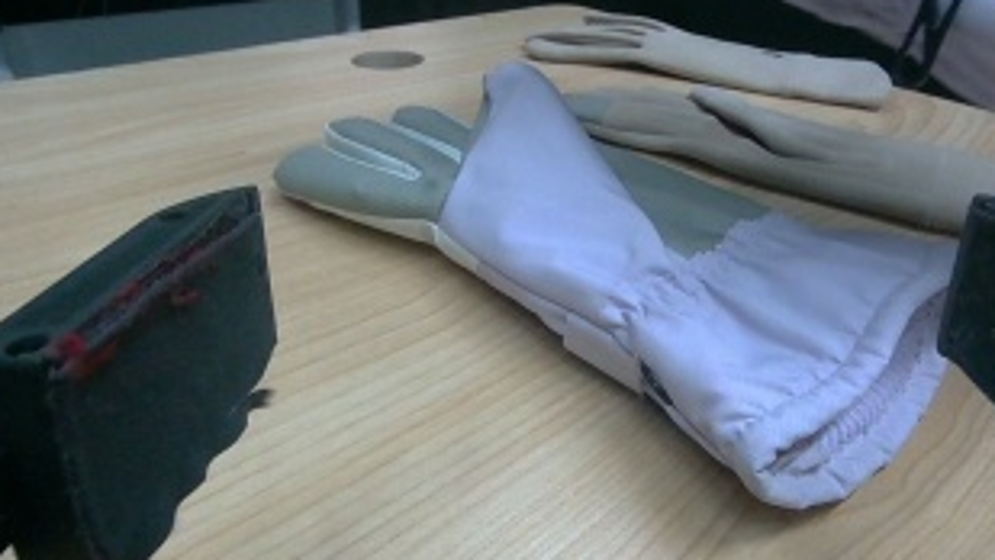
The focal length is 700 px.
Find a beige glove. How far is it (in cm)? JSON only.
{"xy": [613, 40], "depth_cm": 49.7}
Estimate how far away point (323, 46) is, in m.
0.52
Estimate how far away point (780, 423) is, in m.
0.15
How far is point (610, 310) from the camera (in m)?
0.19
